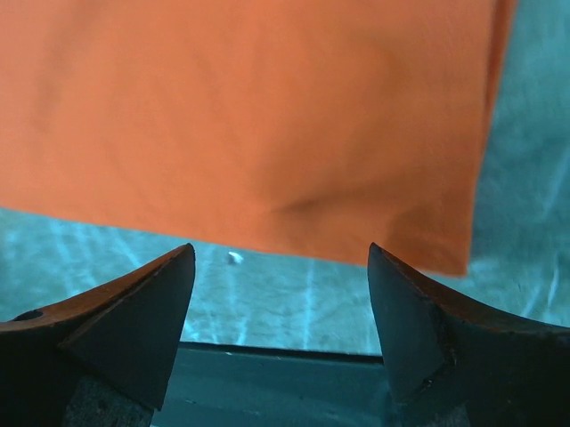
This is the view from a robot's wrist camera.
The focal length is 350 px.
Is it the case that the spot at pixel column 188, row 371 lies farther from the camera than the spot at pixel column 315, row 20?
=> yes
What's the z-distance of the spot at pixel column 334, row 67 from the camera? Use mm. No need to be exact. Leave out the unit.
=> 134
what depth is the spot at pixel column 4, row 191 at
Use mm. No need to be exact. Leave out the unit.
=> 272
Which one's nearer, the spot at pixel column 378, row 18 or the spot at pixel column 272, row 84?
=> spot at pixel column 378, row 18
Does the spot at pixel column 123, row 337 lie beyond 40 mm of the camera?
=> yes
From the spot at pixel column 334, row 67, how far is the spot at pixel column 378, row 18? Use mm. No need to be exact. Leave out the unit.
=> 22
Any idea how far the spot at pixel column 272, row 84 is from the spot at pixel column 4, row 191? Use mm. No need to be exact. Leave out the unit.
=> 255
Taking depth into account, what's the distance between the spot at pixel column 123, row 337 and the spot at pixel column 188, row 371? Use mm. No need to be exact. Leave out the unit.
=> 229
